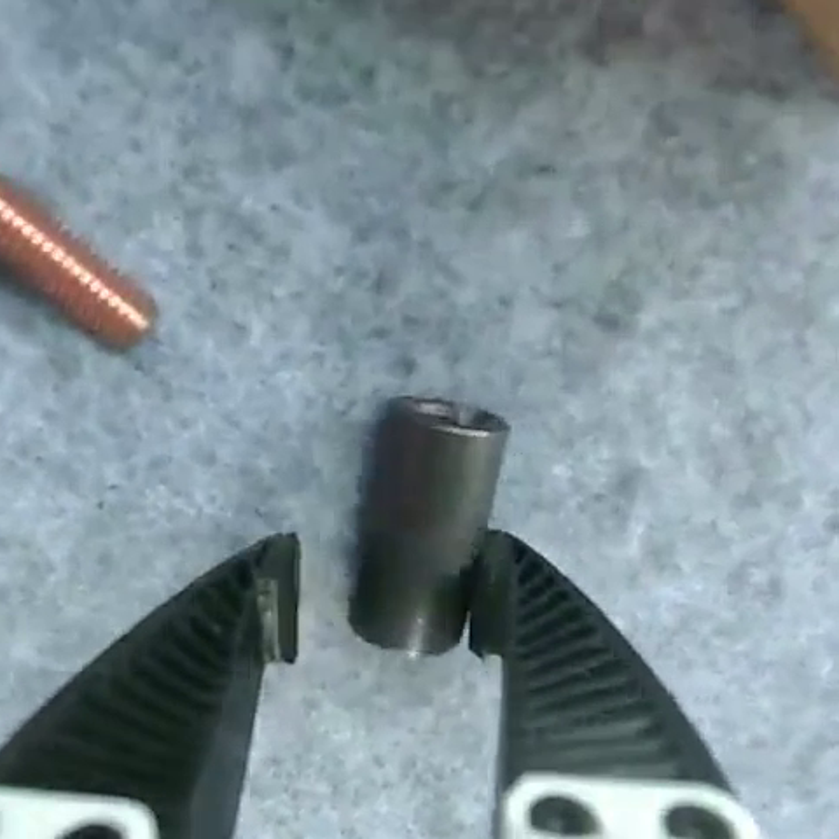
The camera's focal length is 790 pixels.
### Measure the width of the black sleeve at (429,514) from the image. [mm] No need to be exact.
20 mm

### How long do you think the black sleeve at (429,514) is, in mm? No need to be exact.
36 mm

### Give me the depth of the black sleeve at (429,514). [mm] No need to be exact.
106 mm

